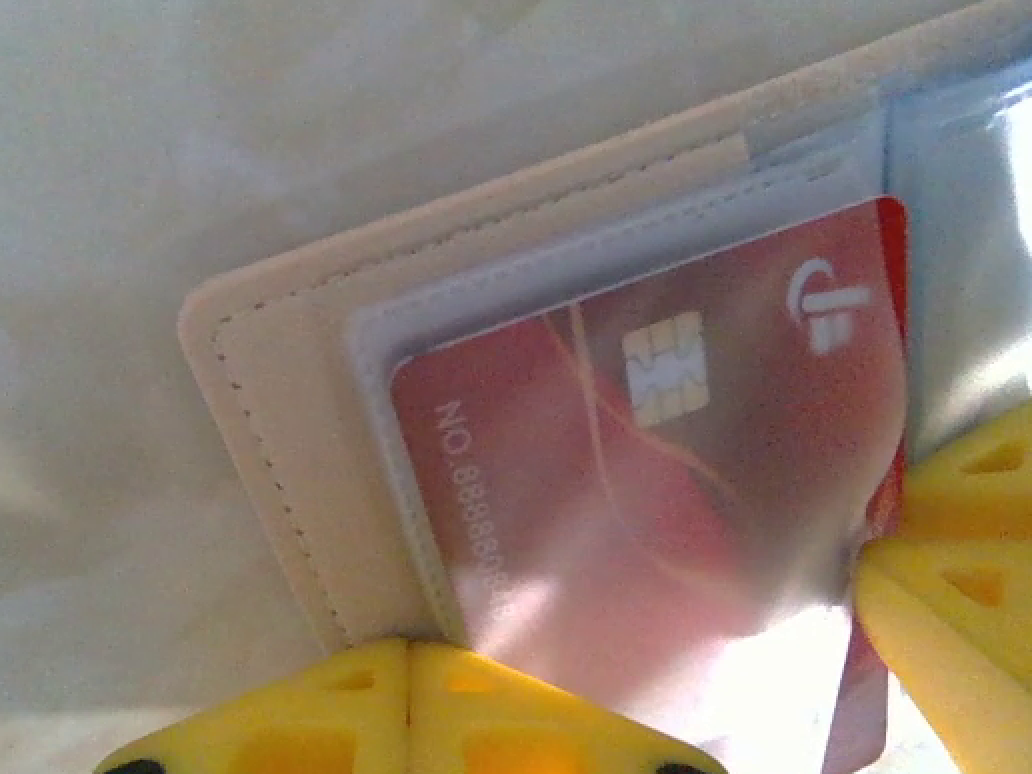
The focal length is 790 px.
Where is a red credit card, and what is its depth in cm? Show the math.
Pixel: (659, 459)
Edges: (453, 583), (901, 434)
Apparent size = √((901 - 453)² + (583 - 434)²) = 472 px
True size ≈ 5.4 cm
Distance from the camera = focal length · true size / apparent size = 790 · 5.4 / 472 = 9.0 cm
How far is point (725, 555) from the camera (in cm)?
8.9
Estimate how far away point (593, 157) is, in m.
0.08
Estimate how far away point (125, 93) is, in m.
0.07
